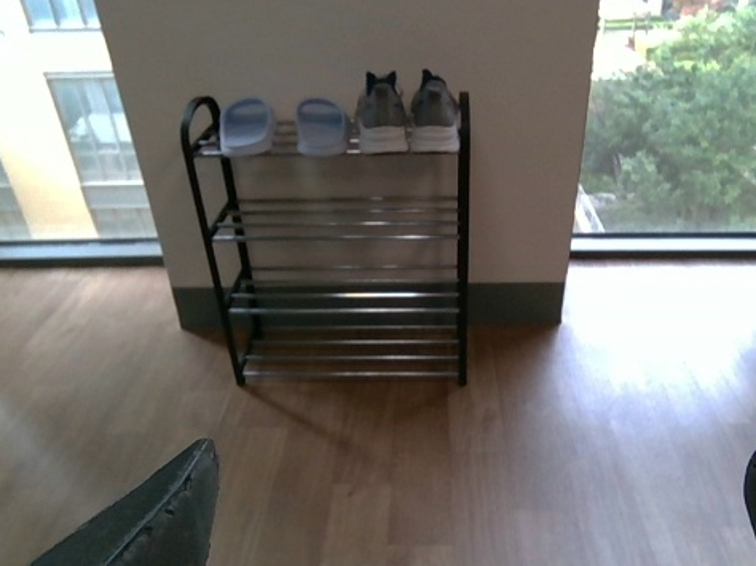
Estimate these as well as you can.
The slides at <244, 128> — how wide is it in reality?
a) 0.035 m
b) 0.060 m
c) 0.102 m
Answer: c
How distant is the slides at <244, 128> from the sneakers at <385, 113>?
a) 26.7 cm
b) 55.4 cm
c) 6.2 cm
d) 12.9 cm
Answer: a
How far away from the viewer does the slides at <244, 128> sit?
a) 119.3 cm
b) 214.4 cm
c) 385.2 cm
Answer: a
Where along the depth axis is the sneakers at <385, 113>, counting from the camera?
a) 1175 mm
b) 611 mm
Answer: a
